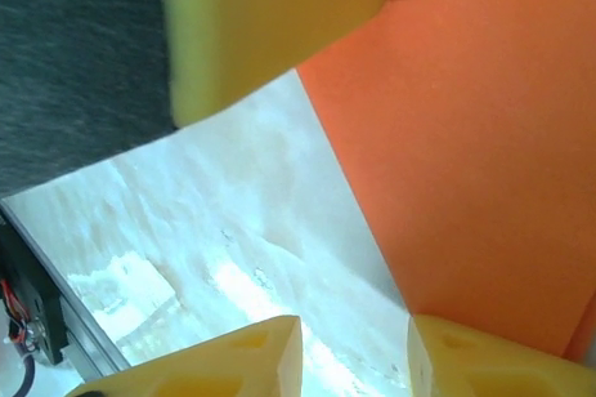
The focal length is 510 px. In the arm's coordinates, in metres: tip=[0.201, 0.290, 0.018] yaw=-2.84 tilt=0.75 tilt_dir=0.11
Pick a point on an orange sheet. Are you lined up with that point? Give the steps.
Orange sheet: at (489, 121)
Going straight down, the gripper lands at: (391, 313)
Error right in the image ≈ 0.019 m
Error up in the image ≈ 0.043 m
Image right, in the arm's axes = (cos(yaw), sin(yaw)) = (cos(-2.84), sin(-2.84)) = (-0.955, -0.297)
Image up, in the arm's axes = (-sin(yaw), cos(yaw)) = (0.297, -0.955)
Move = error right * image right + error up * image up = 0.019 * (-0.955, -0.297) + 0.043 * (0.297, -0.955) = (-0.005, -0.047) m
Goal = tip + move = (0.201, 0.290) + (-0.005, -0.047) = (0.196, 0.243) m
Length of the move = sqrt((-0.005)^2 + (-0.047)^2) = 0.047 m
Lined up (within 0.02 m)? 0.047 >= 0.02, so no
